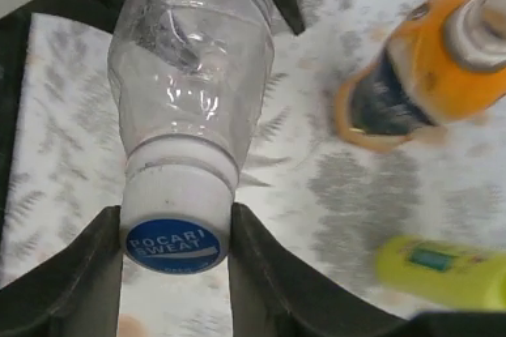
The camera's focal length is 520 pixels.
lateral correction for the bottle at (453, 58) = right
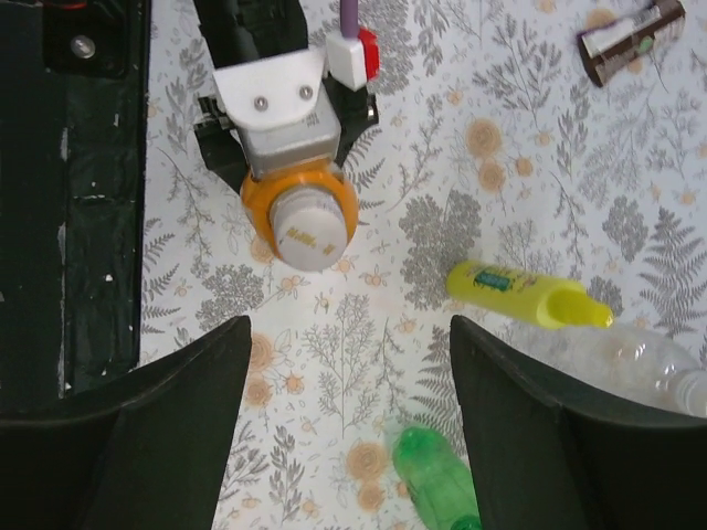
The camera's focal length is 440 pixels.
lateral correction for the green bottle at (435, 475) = right
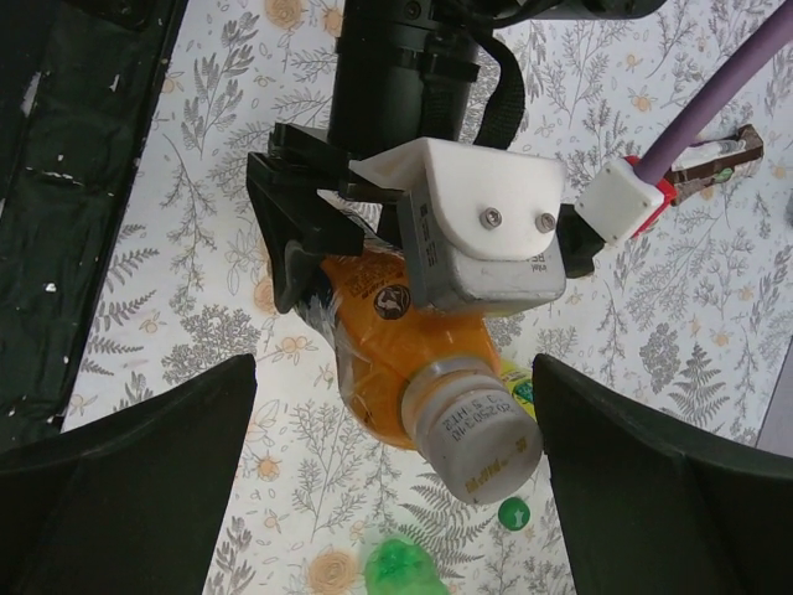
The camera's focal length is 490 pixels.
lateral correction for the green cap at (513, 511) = right
